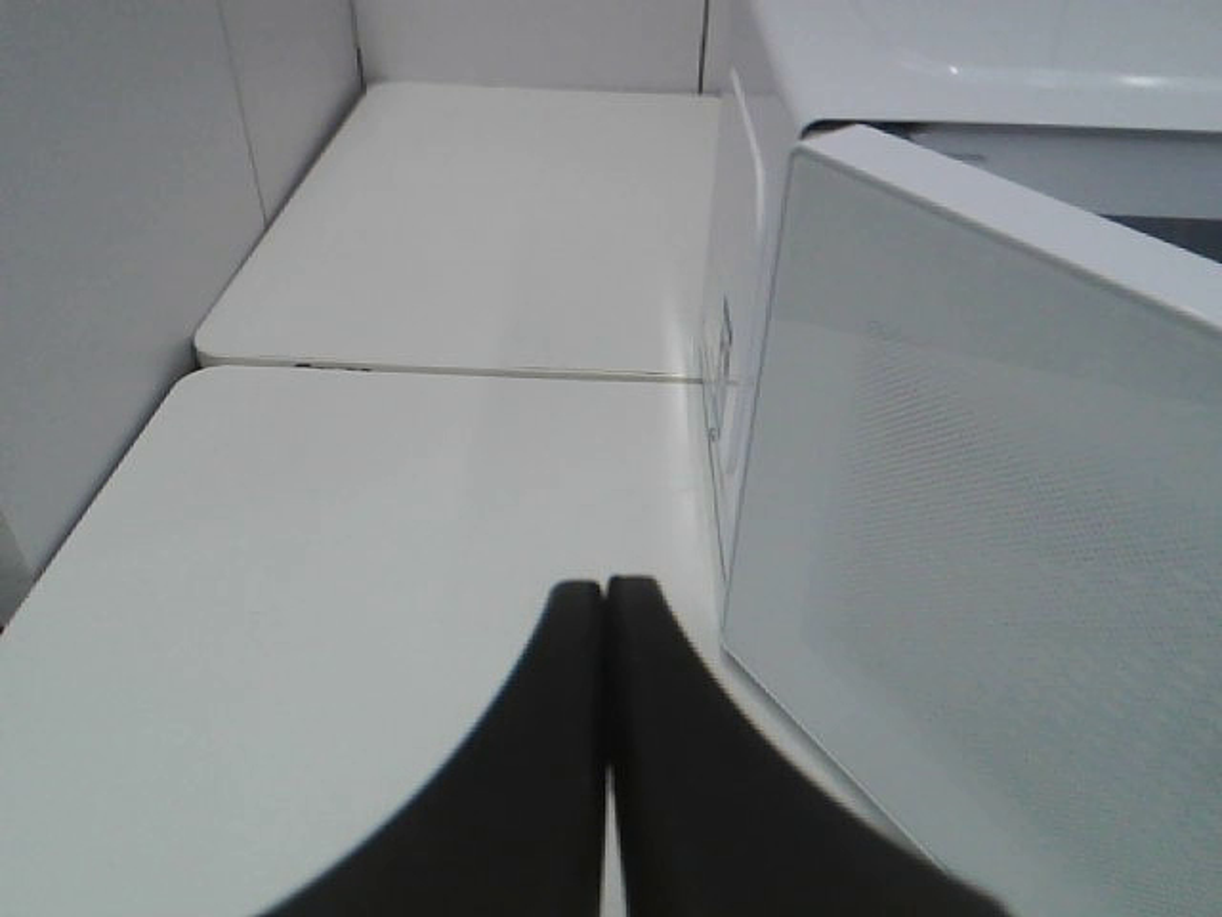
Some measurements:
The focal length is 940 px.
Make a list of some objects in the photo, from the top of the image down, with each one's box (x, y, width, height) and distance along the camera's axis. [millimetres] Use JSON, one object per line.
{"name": "white cabinet", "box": [195, 82, 523, 298], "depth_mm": 794}
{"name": "white cabinet", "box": [0, 367, 714, 550], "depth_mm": 465}

